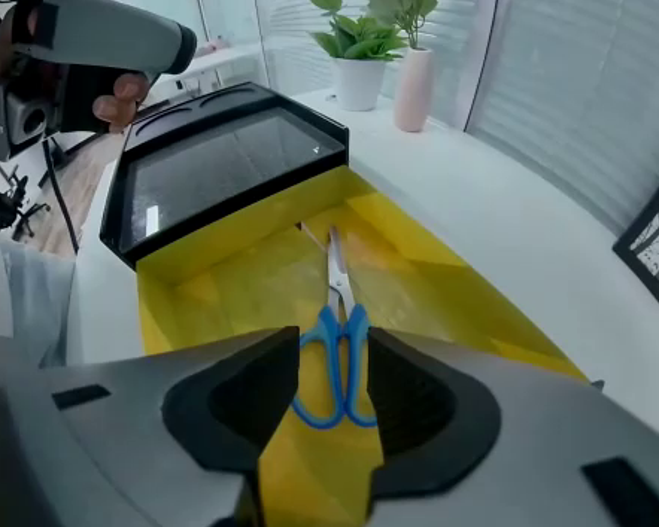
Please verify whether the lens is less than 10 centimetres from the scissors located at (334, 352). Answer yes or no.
no
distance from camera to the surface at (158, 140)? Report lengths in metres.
approximately 0.193 metres
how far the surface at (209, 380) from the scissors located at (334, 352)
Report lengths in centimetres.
approximately 9.5 centimetres
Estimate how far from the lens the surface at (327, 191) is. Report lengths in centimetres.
approximately 20.2 centimetres
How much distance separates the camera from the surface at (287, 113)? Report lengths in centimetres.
approximately 22.6 centimetres
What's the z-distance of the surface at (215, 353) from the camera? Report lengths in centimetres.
approximately 8.1 centimetres
